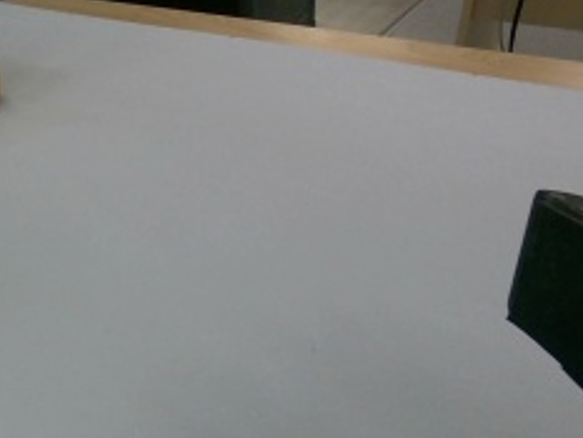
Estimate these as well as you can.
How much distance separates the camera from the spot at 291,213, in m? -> I'd say 0.280 m.
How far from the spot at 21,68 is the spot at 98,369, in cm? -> Straight line: 33.6 cm.
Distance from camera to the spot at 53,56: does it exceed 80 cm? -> nope
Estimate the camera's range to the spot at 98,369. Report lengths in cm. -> About 20.1 cm.
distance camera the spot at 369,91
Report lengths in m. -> Looks like 0.390 m.
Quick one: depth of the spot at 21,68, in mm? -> The camera is 434 mm from the spot at 21,68.
